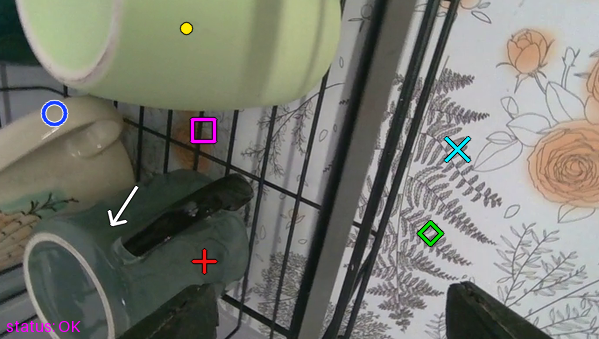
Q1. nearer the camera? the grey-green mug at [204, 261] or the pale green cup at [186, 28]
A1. The pale green cup

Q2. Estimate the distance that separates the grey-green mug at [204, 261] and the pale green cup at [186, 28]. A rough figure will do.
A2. 13 cm

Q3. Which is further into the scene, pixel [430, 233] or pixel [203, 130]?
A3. Pixel [203, 130]

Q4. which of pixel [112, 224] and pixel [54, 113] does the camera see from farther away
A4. Pixel [54, 113]

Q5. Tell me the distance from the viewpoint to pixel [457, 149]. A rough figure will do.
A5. 19 cm

